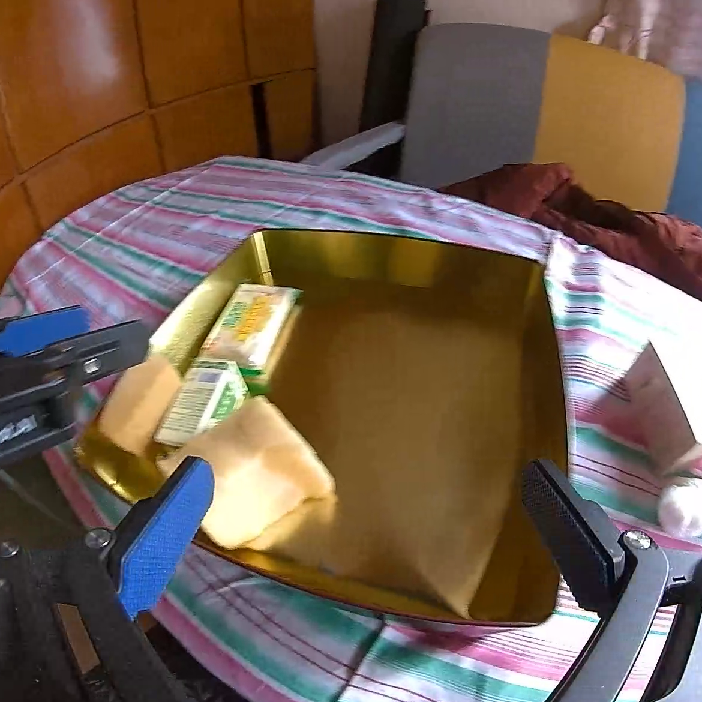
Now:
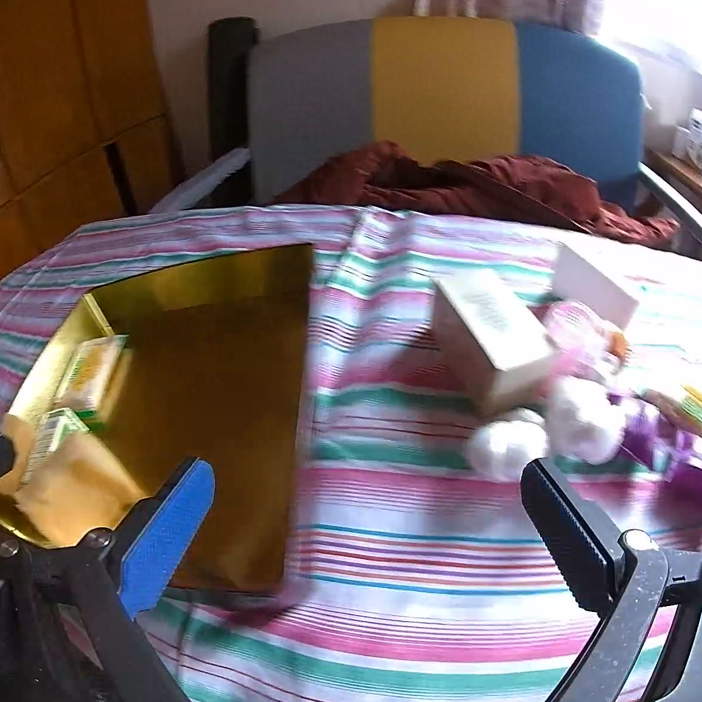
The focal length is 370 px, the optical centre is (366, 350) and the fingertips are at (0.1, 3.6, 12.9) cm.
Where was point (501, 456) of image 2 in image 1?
[688, 518]
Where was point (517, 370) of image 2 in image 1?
out of view
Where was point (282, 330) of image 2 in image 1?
[487, 338]
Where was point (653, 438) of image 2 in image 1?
out of view
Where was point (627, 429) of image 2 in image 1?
out of view
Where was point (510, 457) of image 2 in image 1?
[692, 521]
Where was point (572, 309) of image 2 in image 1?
out of view
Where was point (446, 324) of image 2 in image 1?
[653, 383]
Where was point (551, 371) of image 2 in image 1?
out of view
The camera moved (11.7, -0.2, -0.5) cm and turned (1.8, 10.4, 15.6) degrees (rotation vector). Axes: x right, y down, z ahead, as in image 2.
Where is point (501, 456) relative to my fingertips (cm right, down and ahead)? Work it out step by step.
Same point in image 1: (688, 518)
Lens distortion: too large to triangulate
Estimated depth ≈ 18.4 cm
Right of the camera ≈ 7.2 cm
Down from the camera ≈ 5.7 cm
From the fingertips = (right, down, depth) - fingertips = (7.2, 5.7, 18.4) - (0.1, 3.6, 12.9) = (7.1, 2.1, 5.5) cm
If I closed now, would that point be between the fingertips? no
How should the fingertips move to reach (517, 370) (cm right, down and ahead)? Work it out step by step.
Same point in image 1: out of view, so can't triangulate
Estimated depth ≈ 20.9 cm
Right of the camera ≈ 9.0 cm
Down from the camera ≈ 1.2 cm
From the fingertips = (right, down, depth) - fingertips = (9.0, 1.2, 20.9) - (0.1, 3.6, 12.9) = (8.9, -2.4, 8.0) cm
If I closed now, would that point be between the fingertips? no
